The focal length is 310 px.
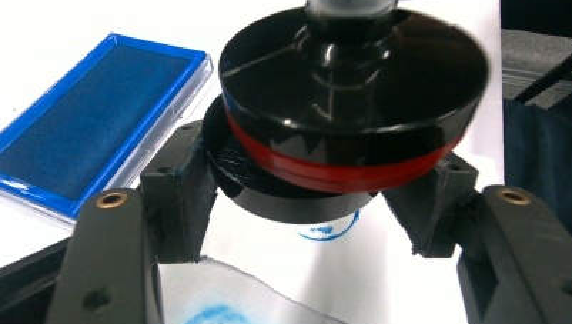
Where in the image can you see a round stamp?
[351, 120]

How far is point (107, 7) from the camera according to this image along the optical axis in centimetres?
28.7

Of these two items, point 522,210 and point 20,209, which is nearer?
point 522,210

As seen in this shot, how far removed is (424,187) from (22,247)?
194mm

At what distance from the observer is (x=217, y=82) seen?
0.221 metres

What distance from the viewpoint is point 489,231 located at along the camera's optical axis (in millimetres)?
61

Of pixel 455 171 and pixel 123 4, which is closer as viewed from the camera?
pixel 455 171

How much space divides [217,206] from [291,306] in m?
0.063

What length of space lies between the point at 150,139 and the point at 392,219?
0.144 meters

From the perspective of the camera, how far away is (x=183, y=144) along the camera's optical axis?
0.083m

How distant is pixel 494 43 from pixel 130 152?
263 millimetres

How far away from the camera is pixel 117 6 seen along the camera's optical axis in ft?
0.943

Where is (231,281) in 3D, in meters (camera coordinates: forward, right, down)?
(0.144, -0.025, 0.056)

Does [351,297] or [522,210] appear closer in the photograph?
[522,210]

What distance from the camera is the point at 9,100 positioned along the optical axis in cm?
22.1

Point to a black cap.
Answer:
(291, 187)

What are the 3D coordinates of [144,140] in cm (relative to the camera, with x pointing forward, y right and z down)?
(17.9, -8.3, -1.3)

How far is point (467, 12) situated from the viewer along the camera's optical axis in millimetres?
255

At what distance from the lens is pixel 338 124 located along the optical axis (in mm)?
58
